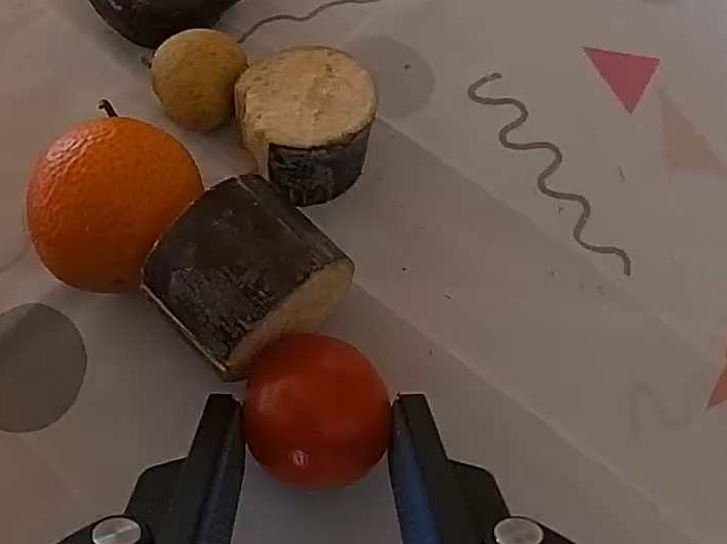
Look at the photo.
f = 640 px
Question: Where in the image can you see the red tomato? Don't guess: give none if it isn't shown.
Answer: (319, 401)

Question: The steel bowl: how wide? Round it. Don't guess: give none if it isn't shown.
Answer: none

